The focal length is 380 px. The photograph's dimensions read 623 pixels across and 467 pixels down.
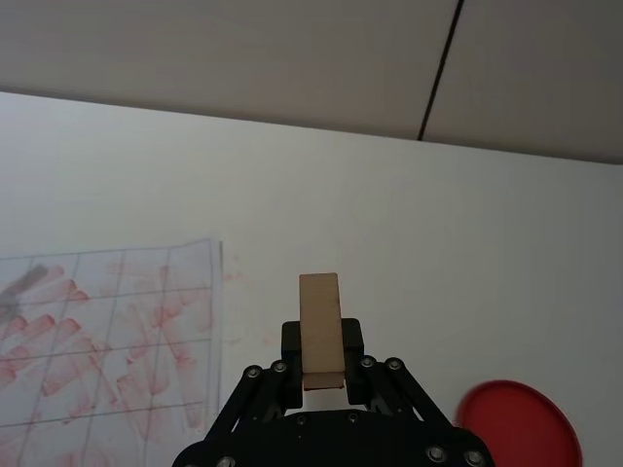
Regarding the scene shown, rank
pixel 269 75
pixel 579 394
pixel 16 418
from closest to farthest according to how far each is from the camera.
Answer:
pixel 16 418 → pixel 579 394 → pixel 269 75

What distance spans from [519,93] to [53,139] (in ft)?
1.387

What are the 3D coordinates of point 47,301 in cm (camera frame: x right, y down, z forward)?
(-17.6, 4.5, 25.6)

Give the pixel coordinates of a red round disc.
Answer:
(521, 423)

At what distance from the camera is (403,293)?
10.84 inches

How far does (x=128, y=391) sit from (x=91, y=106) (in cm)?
29.6

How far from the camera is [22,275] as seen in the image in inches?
10.52

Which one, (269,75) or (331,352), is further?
(269,75)

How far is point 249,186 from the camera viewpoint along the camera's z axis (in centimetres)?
33.0

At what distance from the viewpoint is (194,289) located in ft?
0.884

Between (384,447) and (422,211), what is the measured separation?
0.807ft

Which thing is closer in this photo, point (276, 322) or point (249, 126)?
point (276, 322)

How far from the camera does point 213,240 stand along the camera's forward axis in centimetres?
29.7

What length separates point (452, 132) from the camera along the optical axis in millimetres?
374

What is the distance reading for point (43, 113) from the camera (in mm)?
373

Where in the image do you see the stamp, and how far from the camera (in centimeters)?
[322,322], 16.4 centimeters

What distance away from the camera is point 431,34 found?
304 mm

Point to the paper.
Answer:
[108,330]

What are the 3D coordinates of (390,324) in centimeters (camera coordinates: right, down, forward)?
(5.5, 6.2, 26.0)

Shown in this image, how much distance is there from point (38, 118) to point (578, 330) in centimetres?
49.4
